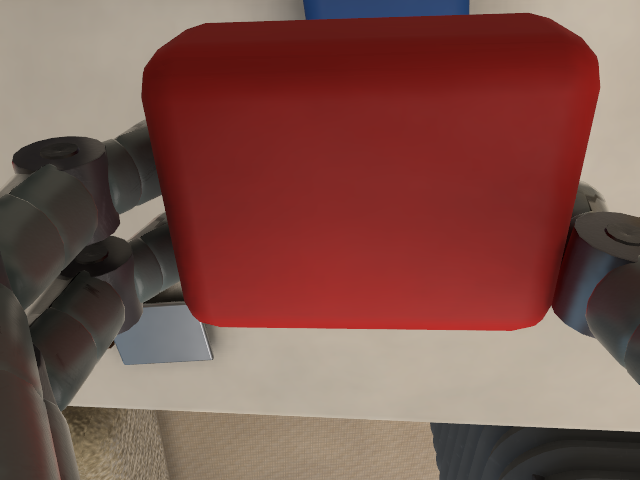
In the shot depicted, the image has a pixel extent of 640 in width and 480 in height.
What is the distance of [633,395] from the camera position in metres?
0.40

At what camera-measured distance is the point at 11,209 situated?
83 millimetres

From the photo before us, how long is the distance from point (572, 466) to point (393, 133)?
618 millimetres

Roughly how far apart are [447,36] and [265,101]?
1.23 inches

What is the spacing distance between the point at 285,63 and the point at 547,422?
413 millimetres

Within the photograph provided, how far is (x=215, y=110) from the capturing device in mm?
90

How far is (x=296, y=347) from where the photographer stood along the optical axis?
1.267ft

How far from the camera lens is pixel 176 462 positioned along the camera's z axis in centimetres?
177.1

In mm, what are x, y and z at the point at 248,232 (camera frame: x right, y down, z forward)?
(-13, -1, 102)

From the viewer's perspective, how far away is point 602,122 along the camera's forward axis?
11.44 inches

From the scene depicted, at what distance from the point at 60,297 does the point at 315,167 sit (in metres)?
0.05

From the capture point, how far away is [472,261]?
0.10 m

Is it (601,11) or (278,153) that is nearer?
(278,153)

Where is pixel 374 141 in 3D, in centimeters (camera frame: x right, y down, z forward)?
(0.9, -1.6, 9.1)

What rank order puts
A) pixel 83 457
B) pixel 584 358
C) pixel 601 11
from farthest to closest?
1. pixel 83 457
2. pixel 584 358
3. pixel 601 11

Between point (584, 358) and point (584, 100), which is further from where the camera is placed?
point (584, 358)

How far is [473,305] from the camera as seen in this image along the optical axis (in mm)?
107

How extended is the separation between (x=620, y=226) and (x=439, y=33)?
5.0 cm

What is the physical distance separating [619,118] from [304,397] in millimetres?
279

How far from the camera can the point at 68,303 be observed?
10.0 cm

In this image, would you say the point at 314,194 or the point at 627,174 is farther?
the point at 627,174

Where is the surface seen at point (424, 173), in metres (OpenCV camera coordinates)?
(0.018, -0.011, 0.093)

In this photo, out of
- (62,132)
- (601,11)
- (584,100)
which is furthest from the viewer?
(62,132)
